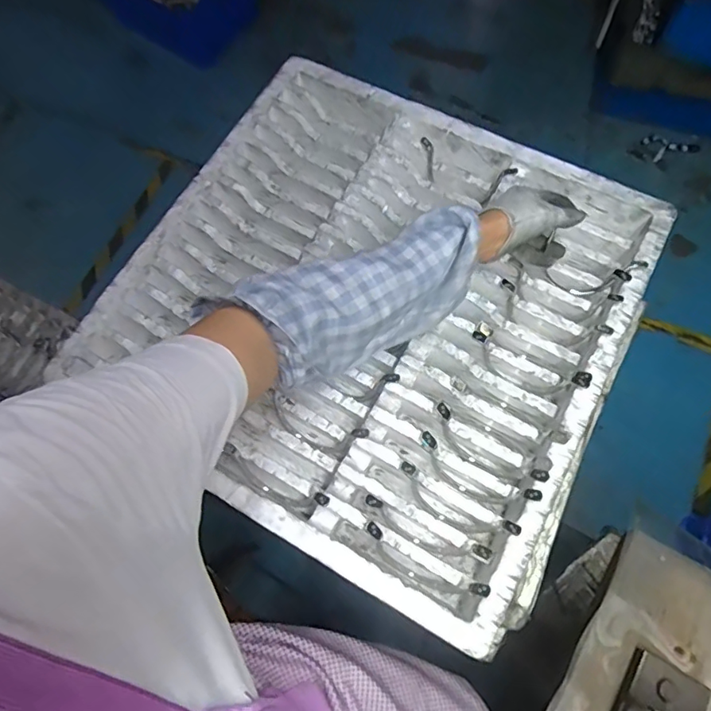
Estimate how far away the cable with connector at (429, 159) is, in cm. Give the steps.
Edge pixels: (425, 136), (433, 182)
Physical span ≈ 6.1 cm
Span in pixels = sqrt((433 - 425)^2 + (182 - 136)^2) = 47 px
Focal length ≈ 510 px
Distance from the camera = focal length * physical span / span in pixels = 510 * 6.1 / 47 = 66.2 cm
